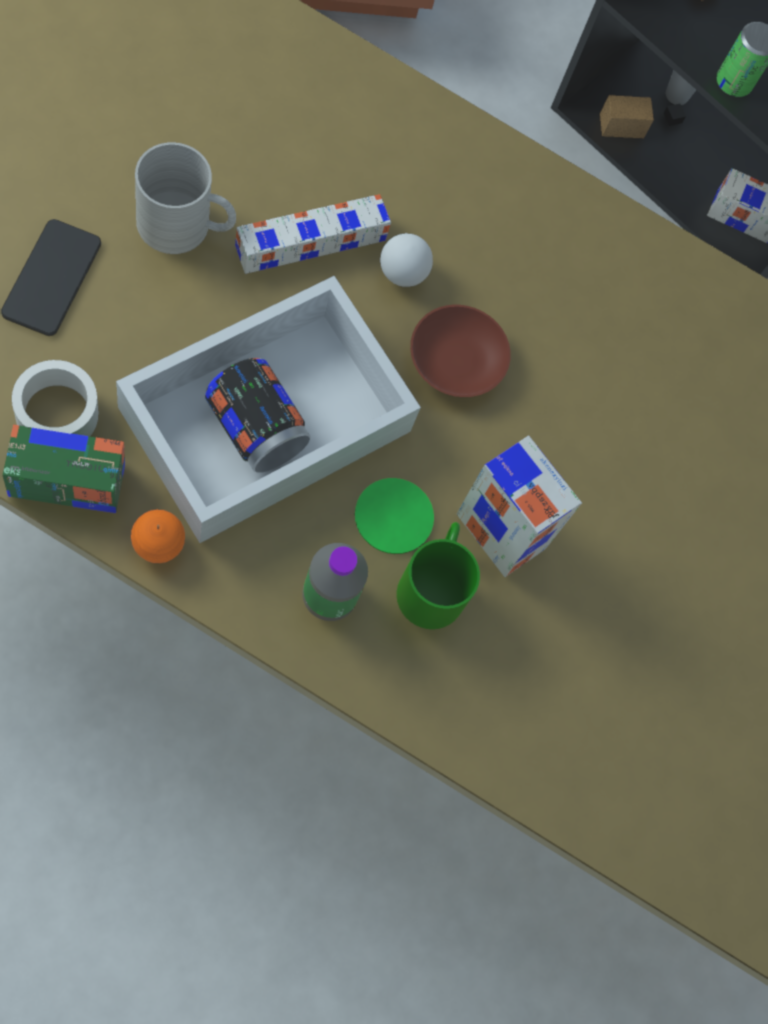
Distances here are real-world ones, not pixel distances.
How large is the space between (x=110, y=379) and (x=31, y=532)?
70.3 centimetres

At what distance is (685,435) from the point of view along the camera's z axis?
188.8 centimetres

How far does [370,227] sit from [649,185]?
111.5 cm

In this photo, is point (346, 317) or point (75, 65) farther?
point (75, 65)

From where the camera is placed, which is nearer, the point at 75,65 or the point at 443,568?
the point at 443,568

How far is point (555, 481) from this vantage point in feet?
5.431

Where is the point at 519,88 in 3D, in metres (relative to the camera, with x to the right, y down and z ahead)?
(0.264, -0.826, 2.867)

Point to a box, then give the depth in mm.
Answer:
(64, 468), 1677 mm

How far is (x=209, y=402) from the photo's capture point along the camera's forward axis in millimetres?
1755

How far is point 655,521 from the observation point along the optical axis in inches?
72.50

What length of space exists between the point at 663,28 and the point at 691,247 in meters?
0.744

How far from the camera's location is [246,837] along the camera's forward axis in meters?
2.312

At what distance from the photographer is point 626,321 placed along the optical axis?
6.339 feet

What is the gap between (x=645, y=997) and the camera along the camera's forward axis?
91.30 inches

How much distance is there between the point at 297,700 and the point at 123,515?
29.15 inches

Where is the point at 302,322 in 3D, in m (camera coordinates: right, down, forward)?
(-0.102, -0.238, 1.844)

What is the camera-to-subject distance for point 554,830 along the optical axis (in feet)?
5.550

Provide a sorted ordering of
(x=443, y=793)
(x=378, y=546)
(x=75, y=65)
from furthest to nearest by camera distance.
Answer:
(x=443, y=793) > (x=75, y=65) > (x=378, y=546)
